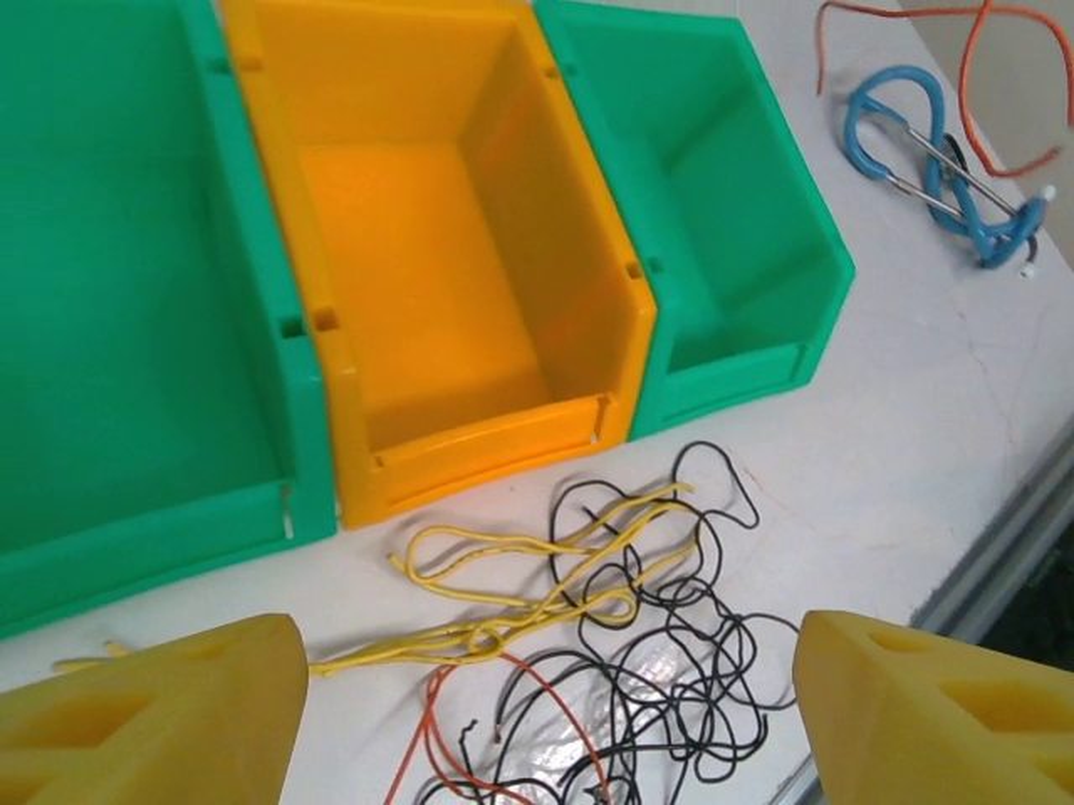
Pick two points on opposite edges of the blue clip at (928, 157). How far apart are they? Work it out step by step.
Physical size ≈ 15.9 cm
Endpoints: (860, 86), (1017, 248)
Size in the image = √((1017 − 860)² + (248 − 86)²) = 226 px
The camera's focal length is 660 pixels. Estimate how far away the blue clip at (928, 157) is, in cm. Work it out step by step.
Distance from the camera = focal length × physical size ÷ size in the image = 660 × 15.9 ÷ 226 = 46.4 cm
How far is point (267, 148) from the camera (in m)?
0.198
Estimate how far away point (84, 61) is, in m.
0.207
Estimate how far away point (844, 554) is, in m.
0.354
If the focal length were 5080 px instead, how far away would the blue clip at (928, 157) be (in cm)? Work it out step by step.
Distance from the camera = focal length × physical size ÷ size in the image = 5080 × 15.9 ÷ 226 = 357.4 cm
